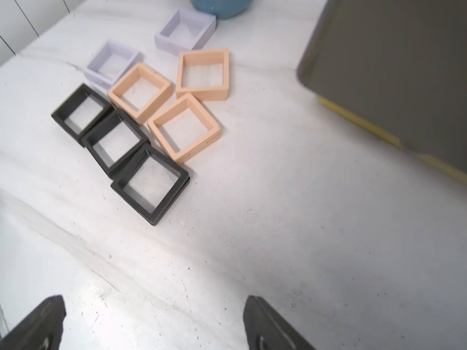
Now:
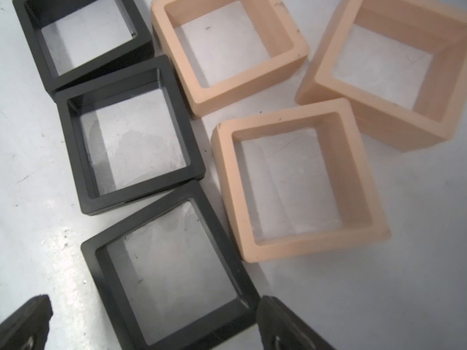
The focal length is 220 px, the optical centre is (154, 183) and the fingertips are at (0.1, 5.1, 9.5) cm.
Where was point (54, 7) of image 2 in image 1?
[67, 111]
